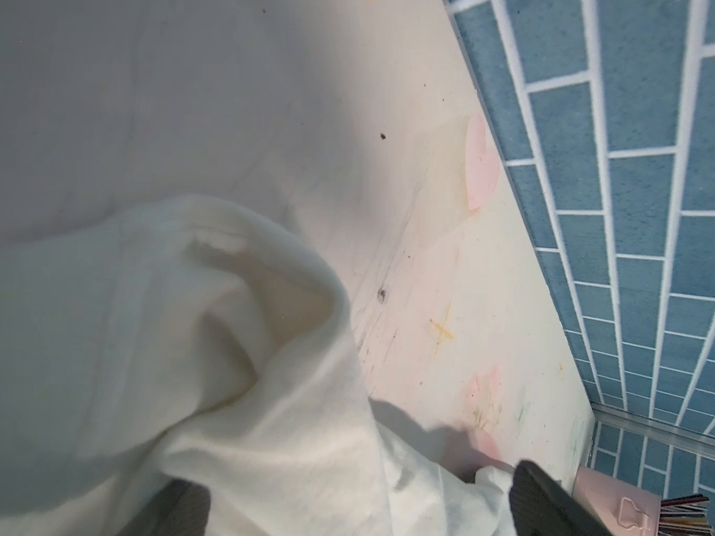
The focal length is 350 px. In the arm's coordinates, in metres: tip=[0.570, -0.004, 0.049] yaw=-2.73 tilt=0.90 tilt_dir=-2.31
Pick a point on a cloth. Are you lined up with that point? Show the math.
Cloth: pixel (144, 349)
Where the gripper would land if lowered vertically: (323, 460)
Offset right in the picture ≈ -0.037 m
Offset up in the picture ≈ 0.036 m
Picture right, in the arm's axes = (cos(yaw), sin(yaw)) = (cos(-2.73), sin(-2.73)) = (-0.916, -0.400)
Picture up, in the arm's axes = (-sin(yaw), cos(yaw)) = (0.400, -0.916)
Move = offset right · picture right + offset up · picture up = -0.037 · (-0.916, -0.400) + 0.036 · (0.400, -0.916) = (0.048, -0.018) m
Goal = tip + move = (0.570, -0.004) + (0.048, -0.018) = (0.618, -0.022) m
Length of the move = √(0.048² + (-0.018)²) = 0.051 m
Lined up (within 0.02 m)? 0.051 ≥ 0.02, so no
